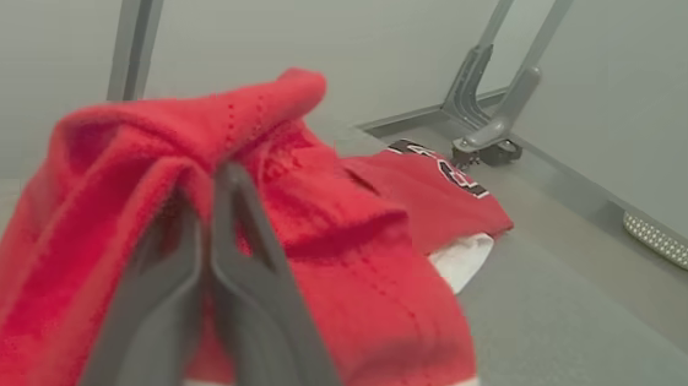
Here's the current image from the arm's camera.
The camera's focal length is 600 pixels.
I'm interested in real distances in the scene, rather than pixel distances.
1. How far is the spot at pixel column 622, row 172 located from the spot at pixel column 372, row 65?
0.58 meters.
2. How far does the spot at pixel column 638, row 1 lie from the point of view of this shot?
1.30 meters.
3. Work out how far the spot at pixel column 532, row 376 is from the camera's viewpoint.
0.44 meters.
